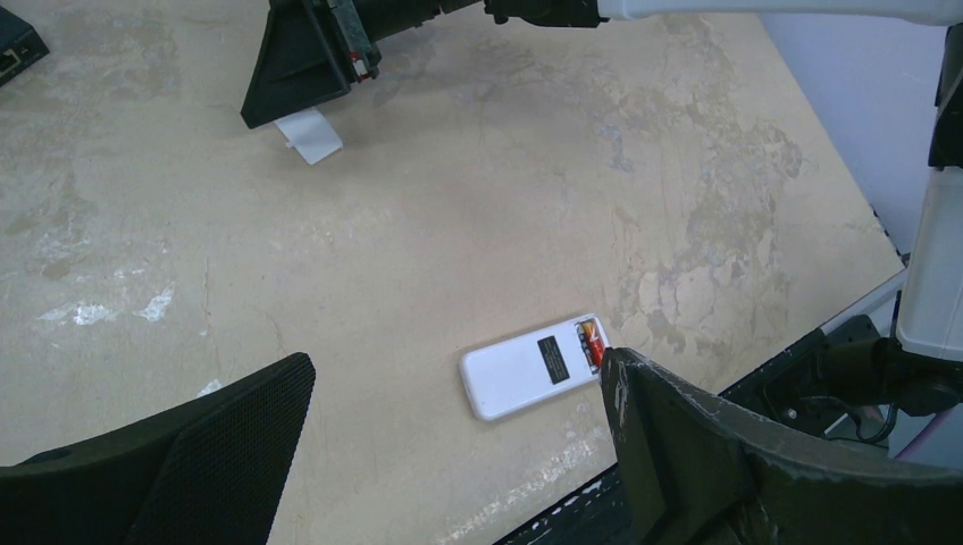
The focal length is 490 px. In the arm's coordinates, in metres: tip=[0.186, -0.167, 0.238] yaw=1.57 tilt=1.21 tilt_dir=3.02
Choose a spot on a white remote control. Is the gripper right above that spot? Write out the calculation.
White remote control: at (528, 371)
Spot straight below the gripper: (377, 411)
Gap right in the picture ≈ 0.112 m
Gap up in the picture ≈ 0.032 m
Picture right, in the arm's axes = (cos(yaw), sin(yaw)) = (cos(1.57), sin(1.57)) = (0.001, 1.000)
Picture up, in the arm's axes = (-sin(yaw), cos(yaw)) = (-1.000, 0.001)
Move = gap right × picture right + gap up × picture up = 0.112 × (0.001, 1.000) + 0.032 × (-1.000, 0.001) = (-0.032, 0.112) m
Goal = tip + move = (0.186, -0.167) + (-0.032, 0.112) = (0.154, -0.055) m
Length of the move = √((-0.032)² + 0.112²) = 0.116 m
Lined up (within 0.02 m)? 0.116 ≥ 0.02, so no
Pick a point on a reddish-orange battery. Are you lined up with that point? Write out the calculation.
Reddish-orange battery: at (591, 342)
Spot straight below the gripper: (377, 411)
Gap right in the picture ≈ 0.173 m
Gap up in the picture ≈ 0.061 m
Picture right, in the arm's axes = (cos(yaw), sin(yaw)) = (cos(1.57), sin(1.57)) = (0.001, 1.000)
Picture up, in the arm's axes = (-sin(yaw), cos(yaw)) = (-1.000, 0.001)
Move = gap right × picture right + gap up × picture up = 0.173 × (0.001, 1.000) + 0.061 × (-1.000, 0.001) = (-0.061, 0.173) m
Goal = tip + move = (0.186, -0.167) + (-0.061, 0.173) = (0.125, 0.006) m
Length of the move = √((-0.061)² + 0.173²) = 0.183 m
Lined up (within 0.02 m)? 0.183 ≥ 0.02, so no
